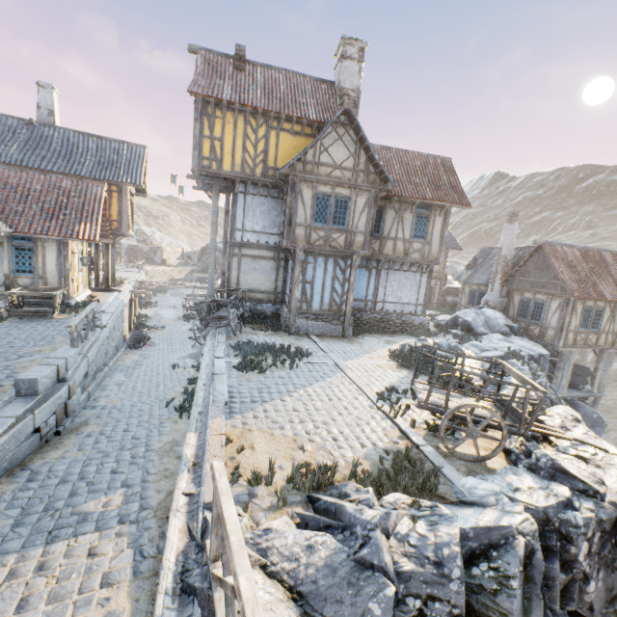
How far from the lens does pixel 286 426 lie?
6551 millimetres

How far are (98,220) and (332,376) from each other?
14.0 metres

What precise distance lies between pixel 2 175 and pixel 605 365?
34794 millimetres

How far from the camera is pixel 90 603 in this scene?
3098 millimetres

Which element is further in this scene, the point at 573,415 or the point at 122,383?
the point at 122,383

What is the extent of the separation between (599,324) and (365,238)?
15.6 metres

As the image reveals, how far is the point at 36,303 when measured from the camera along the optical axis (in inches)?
547

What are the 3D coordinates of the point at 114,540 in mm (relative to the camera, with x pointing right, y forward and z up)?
(-2471, 3924, -2949)

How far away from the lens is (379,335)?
16234 millimetres

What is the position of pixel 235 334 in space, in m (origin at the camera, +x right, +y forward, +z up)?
(-2.99, 12.66, -1.05)

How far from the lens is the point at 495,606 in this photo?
3.73 meters

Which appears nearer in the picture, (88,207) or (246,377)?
(246,377)

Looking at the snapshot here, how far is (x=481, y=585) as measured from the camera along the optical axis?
151 inches

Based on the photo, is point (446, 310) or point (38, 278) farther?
point (446, 310)

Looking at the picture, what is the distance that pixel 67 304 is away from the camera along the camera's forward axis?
47.8ft

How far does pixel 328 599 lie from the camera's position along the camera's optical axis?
3.21 meters

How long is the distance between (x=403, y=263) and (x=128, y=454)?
1438cm

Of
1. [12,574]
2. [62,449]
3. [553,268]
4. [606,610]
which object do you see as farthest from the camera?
[553,268]

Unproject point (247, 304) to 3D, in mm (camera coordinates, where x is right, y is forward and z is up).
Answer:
(-2891, 14570, 205)

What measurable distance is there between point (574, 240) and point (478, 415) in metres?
99.9

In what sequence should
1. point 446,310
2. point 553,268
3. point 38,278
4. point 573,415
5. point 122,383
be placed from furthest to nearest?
point 446,310 → point 553,268 → point 38,278 → point 122,383 → point 573,415

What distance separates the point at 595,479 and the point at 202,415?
733cm

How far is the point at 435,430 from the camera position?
6.90 m
